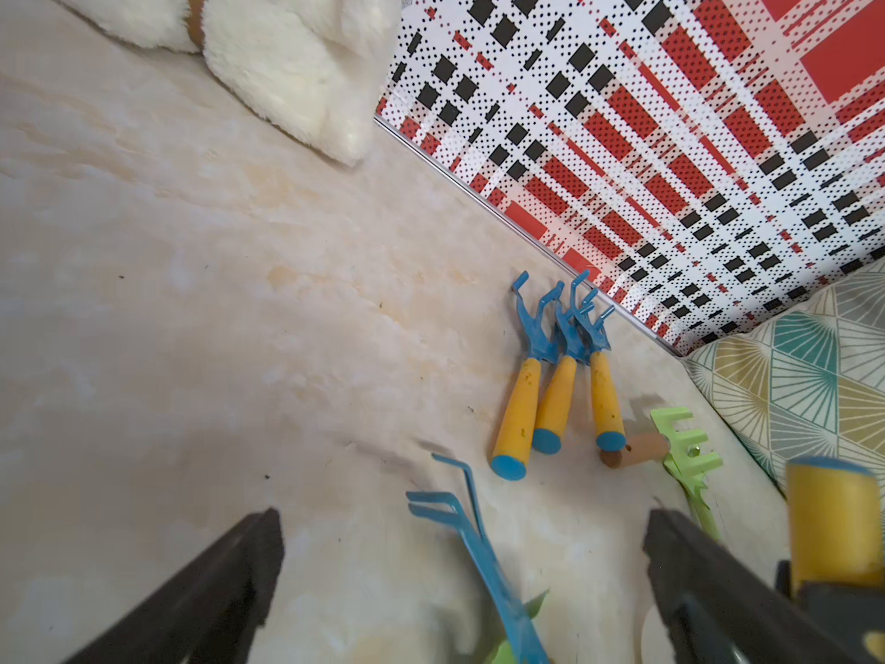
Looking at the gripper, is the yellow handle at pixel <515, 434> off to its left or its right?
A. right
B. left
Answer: A. right
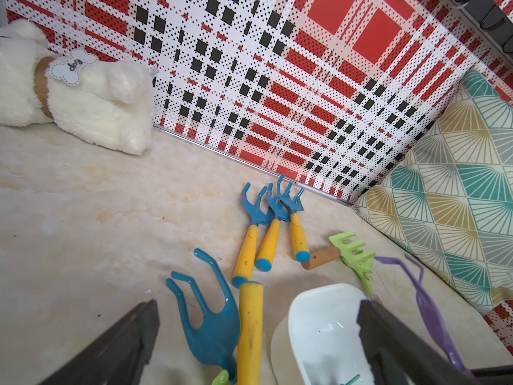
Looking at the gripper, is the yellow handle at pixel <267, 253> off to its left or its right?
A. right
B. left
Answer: A. right
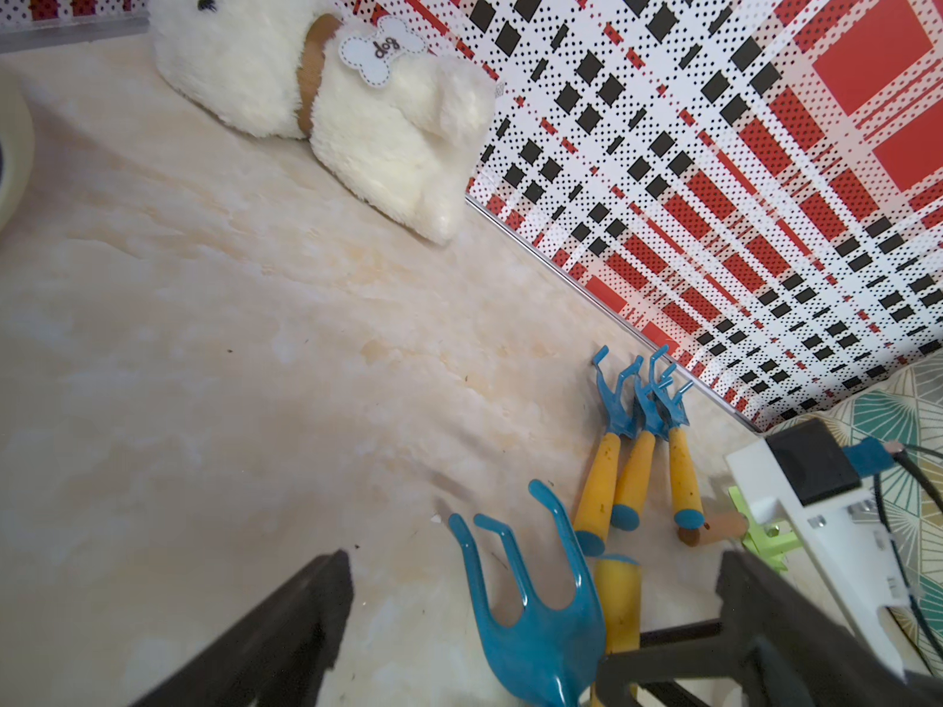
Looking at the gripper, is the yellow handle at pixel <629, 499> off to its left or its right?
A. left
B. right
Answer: B. right
